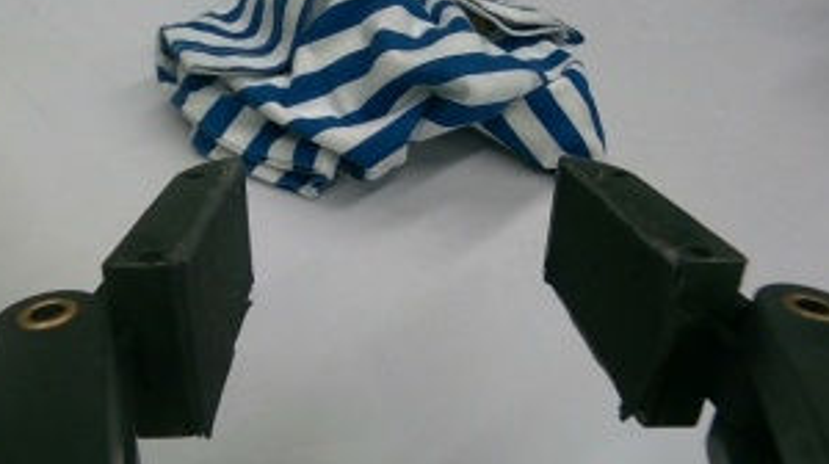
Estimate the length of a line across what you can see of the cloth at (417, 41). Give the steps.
Real size ≈ 17.3 cm
Edge pixels: (160, 72), (566, 24)
Size in pixels = √((566 − 160)² + (72 − 24)²) = 409 px
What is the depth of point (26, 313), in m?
0.074
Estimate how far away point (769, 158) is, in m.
0.266
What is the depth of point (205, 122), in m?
0.213
